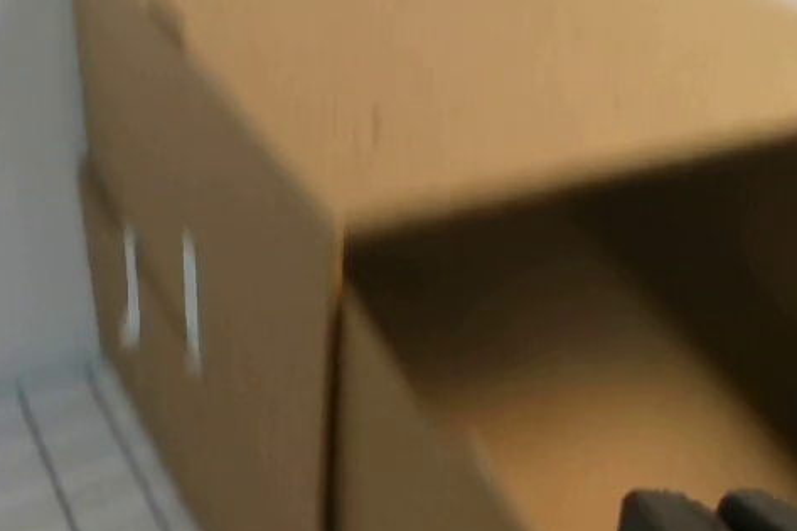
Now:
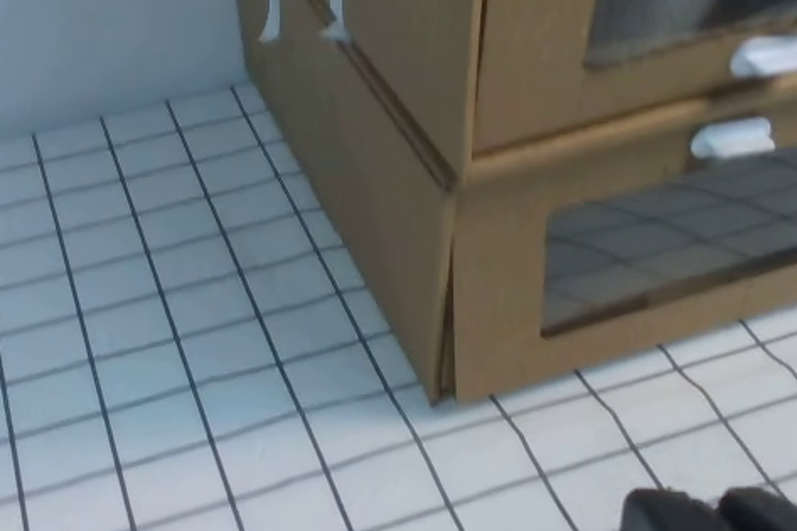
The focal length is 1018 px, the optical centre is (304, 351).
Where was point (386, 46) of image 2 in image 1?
[249, 386]
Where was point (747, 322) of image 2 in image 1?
out of view
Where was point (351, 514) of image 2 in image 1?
out of view
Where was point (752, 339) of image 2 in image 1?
out of view
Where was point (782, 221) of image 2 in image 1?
hidden
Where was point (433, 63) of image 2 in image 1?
[300, 419]
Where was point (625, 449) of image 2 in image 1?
out of view
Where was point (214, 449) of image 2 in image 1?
out of view
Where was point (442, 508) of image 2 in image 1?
out of view
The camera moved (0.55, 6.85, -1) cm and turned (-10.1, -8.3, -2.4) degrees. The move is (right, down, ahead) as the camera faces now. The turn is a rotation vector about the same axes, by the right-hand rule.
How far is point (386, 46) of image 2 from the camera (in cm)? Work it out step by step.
Match in image 1: (249, 386)
Lens distortion: small
Without the rotation = (249, 386) rotated by (10.1, 8.3, 2.4) degrees = (400, 206)
Shift in y = 206 − 46 = 160 px
Pixels from centre = 206 − 351 = -145 px
Depth = (focal length × move down − pixels from centre × move ahead) ÷ shift = (1018 × 6.85 − (-145) × (-1)) ÷ 160 = (6973.3 − 145) ÷ 160 = 6828.3 ÷ 160 = 42.7 cm
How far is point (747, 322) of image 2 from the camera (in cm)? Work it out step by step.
Match in image 1: out of view, so can't triangulate
Estimated depth ≈ 53.7 cm
